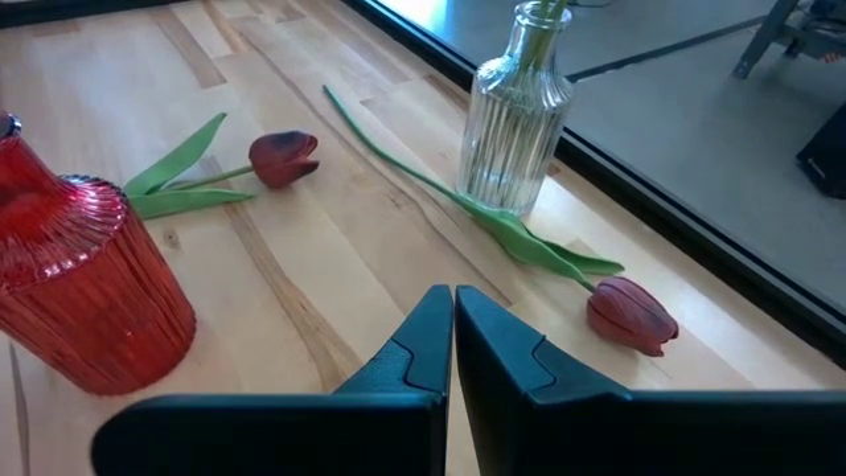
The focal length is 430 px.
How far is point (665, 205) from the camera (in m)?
0.292
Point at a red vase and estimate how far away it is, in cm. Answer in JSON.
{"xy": [95, 306], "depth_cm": 15.9}
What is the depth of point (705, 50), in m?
2.554
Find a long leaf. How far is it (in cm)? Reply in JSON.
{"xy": [530, 250], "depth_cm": 25.3}
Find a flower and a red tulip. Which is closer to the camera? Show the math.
Flower: at (280, 151), depth ≈ 27.9 cm
Red tulip: at (629, 319), depth ≈ 21.6 cm
Comparison: 21.6 < 27.9
Answer: red tulip
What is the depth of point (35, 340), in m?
0.159
